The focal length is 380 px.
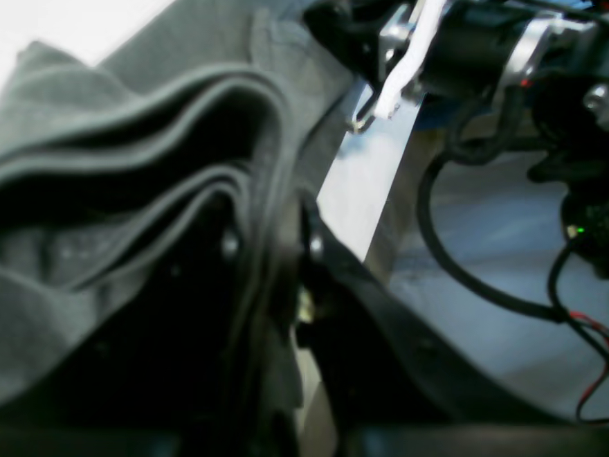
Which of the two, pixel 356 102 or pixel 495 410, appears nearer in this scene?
pixel 495 410

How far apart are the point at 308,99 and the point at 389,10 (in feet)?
0.261

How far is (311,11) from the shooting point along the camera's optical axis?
0.283 meters

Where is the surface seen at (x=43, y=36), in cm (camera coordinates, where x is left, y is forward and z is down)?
(10.9, 14.7, -8.0)

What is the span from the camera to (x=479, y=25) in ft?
0.774

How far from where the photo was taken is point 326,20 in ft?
0.924

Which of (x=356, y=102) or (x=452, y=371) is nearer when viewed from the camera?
(x=452, y=371)

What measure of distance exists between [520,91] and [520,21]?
41mm

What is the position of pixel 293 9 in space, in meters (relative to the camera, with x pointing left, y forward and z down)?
(0.008, 0.273, -0.157)

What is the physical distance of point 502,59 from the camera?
0.229 metres

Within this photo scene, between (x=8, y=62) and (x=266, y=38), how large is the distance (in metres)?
0.154

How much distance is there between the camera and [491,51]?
0.232m

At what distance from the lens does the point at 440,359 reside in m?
0.065

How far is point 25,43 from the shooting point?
0.142 meters

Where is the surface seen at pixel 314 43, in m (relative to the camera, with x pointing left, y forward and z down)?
(-0.007, 0.286, -0.138)

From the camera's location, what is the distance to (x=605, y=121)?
8.30 inches

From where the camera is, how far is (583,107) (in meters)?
0.217

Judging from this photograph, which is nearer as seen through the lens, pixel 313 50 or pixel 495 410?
pixel 495 410

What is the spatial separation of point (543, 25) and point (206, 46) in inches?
7.43

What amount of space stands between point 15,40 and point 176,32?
0.253 feet

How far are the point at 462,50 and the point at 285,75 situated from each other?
0.363 ft
